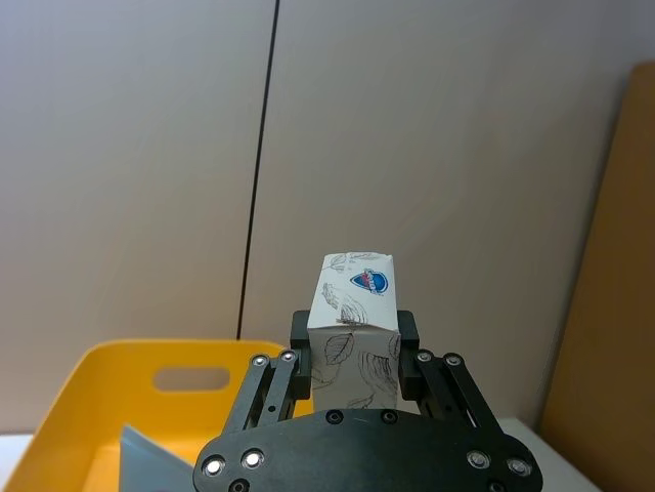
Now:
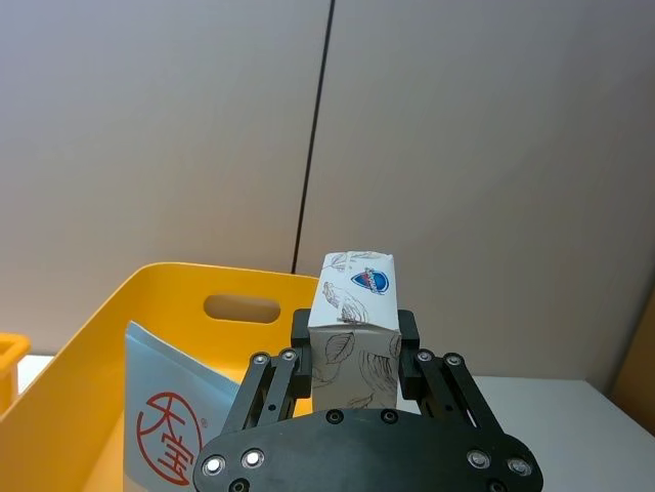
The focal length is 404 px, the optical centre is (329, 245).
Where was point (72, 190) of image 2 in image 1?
[20, 279]
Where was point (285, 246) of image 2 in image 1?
[230, 317]
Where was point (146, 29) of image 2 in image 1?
[94, 134]
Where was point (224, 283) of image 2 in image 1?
[173, 357]
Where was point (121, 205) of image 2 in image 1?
[70, 290]
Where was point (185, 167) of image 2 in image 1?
[133, 252]
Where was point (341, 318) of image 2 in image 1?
moved
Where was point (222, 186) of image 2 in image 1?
[168, 266]
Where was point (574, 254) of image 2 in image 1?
[492, 303]
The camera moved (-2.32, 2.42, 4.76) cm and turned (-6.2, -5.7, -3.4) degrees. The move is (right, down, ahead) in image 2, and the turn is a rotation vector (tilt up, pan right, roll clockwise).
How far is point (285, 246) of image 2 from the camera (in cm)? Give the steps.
Same point in image 1: (230, 317)
Lens distortion: small
With the camera's turn undone = (230, 317) rotated by (6.2, 5.7, 3.4) degrees = (270, 267)
Shift in y = 267 - 246 = 21 px
Pixels from centre = 267 - 245 = 22 px
Depth = (focal length · move down - pixels from centre · move ahead) / shift = (404 · 2.42 - 22 · 4.76) / 21 = (977.68 - 104.72) / 21 = 872.96 / 21 = 41.6 cm
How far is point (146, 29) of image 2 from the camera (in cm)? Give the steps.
Same point in image 1: (94, 134)
Lens distortion: small
With the camera's turn undone = (94, 134) rotated by (6.2, 5.7, 3.4) degrees = (146, 80)
Shift in y = 80 - 29 = 51 px
Pixels from centre = 80 - 245 = -165 px
Depth = (focal length · move down - pixels from centre · move ahead) / shift = (404 · 2.42 - (-165) · 4.76) / 51 = (977.68 - (-785.4)) / 51 = 1763.08 / 51 = 34.6 cm
